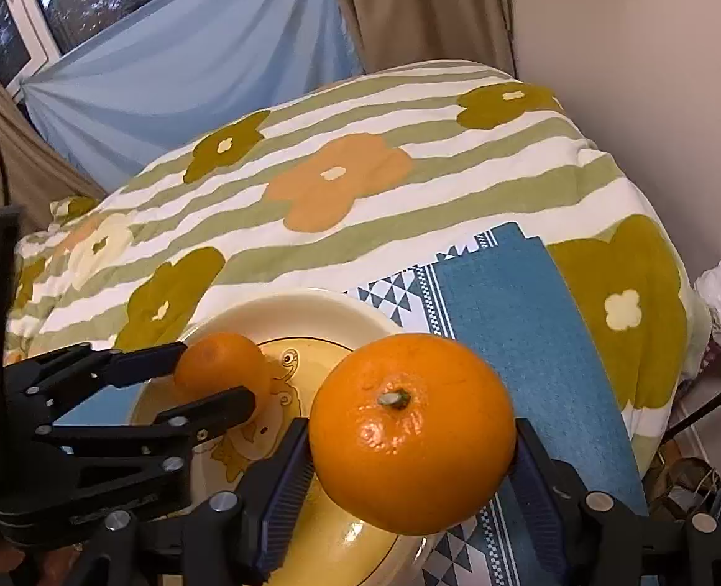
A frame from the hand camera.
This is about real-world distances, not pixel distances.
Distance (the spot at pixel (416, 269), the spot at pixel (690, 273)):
27.2 inches
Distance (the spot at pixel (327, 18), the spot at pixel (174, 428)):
55.0 inches
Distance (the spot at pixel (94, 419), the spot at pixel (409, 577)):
11.8 inches
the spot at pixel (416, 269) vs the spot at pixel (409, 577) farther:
The spot at pixel (416, 269)
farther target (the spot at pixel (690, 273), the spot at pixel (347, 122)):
The spot at pixel (347, 122)
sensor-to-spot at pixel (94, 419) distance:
10.4 inches
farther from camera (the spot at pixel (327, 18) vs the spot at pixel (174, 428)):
The spot at pixel (327, 18)
